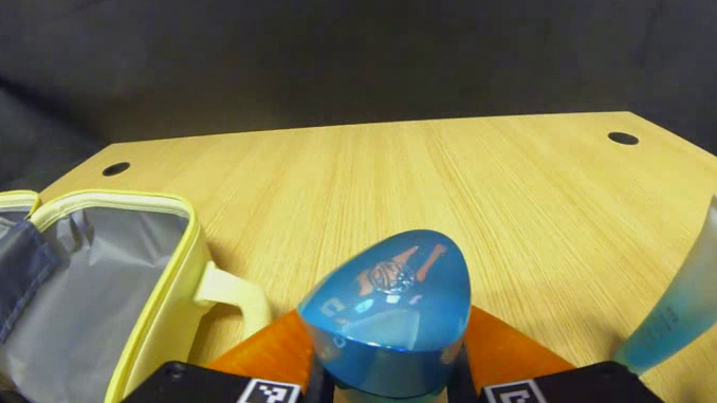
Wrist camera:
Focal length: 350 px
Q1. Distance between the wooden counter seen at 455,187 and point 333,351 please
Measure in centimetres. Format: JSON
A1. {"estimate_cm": 29.5}

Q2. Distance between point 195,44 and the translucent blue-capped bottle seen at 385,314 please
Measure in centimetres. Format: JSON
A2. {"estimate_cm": 54.5}

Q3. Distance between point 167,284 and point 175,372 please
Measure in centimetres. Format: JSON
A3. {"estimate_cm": 11.3}

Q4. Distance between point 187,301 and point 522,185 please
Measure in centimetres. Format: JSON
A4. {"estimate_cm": 33.9}

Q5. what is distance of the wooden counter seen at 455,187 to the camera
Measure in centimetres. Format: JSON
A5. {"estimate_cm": 35.4}

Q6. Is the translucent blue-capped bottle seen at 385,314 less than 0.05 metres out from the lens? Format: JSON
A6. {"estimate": false}

